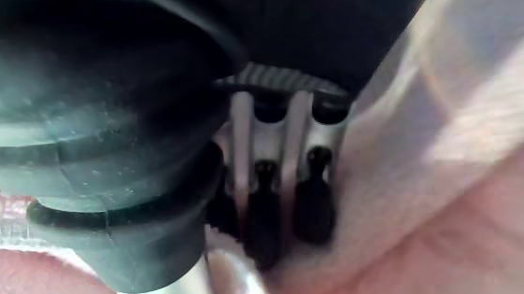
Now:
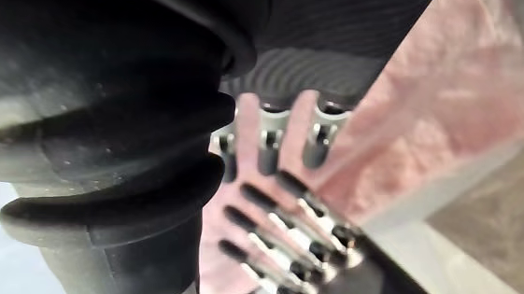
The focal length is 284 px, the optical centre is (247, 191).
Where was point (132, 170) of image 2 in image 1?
on the gripper
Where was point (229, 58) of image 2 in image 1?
on the gripper
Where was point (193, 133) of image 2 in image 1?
on the gripper
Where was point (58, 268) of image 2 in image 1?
on the gripper
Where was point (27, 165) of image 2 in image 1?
on the gripper
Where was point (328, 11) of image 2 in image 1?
on the gripper
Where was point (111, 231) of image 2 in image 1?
on the gripper
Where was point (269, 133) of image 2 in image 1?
moved
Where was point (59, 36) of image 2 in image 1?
on the gripper
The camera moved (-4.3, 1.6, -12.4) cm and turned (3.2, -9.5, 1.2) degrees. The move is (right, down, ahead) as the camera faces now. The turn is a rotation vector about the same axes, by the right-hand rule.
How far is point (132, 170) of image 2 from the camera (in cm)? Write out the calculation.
Match in image 1: it moves with the camera, so can't triangulate
Depth by eye ≈ 5.4 cm
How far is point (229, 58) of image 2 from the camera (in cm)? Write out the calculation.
Match in image 1: it moves with the camera, so can't triangulate
Depth by eye ≈ 6.4 cm
